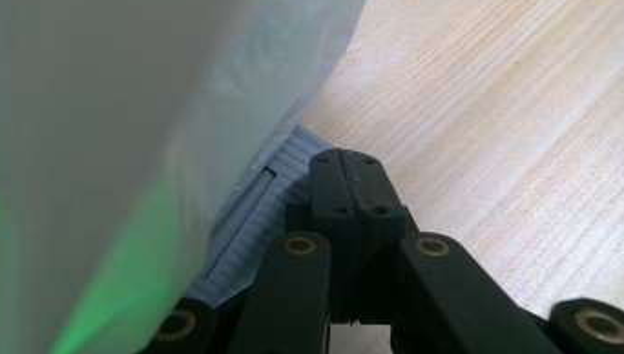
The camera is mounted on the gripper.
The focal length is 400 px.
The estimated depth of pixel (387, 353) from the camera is eleven centimetres.
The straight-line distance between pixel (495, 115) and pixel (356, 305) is nine centimetres.
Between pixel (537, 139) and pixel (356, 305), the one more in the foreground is pixel (356, 305).
